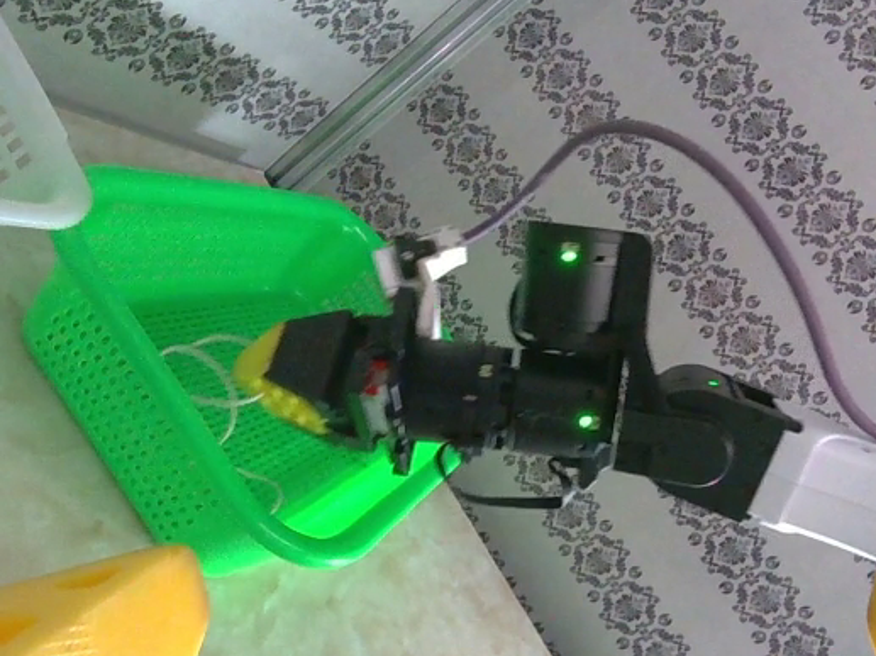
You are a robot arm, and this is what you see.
For alignment with the white basket near x=43, y=183, would you move the gripper left or right? Answer in JSON. Answer: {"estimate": "left"}
How much more forward travel do the fingers need to be level with the white basket near x=43, y=183? Report lengths in cm. Answer in JSON. Answer: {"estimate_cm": 25.7}
